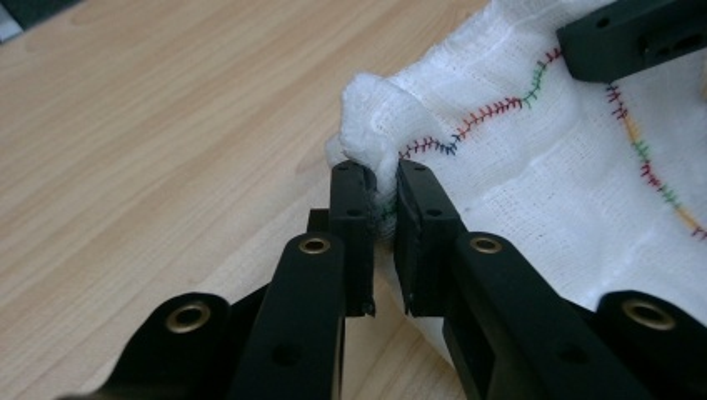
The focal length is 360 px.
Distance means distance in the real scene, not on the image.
pixel column 679, row 194 distance from pixel column 531, row 25 = 4 in
camera depth of pixel column 454, row 25 = 8 in
pixel column 145, row 80 camera distance = 7 in
pixel column 679, row 194 z-depth = 5 in
